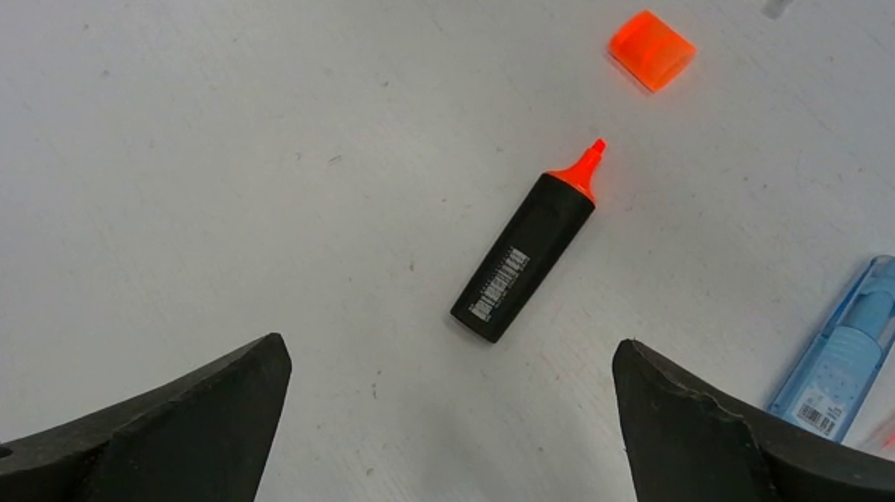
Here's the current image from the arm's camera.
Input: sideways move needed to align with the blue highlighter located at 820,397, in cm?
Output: Around 13.6 cm to the right.
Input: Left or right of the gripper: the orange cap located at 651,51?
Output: Right.
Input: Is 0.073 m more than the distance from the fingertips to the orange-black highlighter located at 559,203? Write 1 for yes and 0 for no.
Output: 0
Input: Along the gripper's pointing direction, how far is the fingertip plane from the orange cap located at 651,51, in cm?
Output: About 17.1 cm.
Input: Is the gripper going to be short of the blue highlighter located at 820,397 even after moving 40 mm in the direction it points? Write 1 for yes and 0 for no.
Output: 0
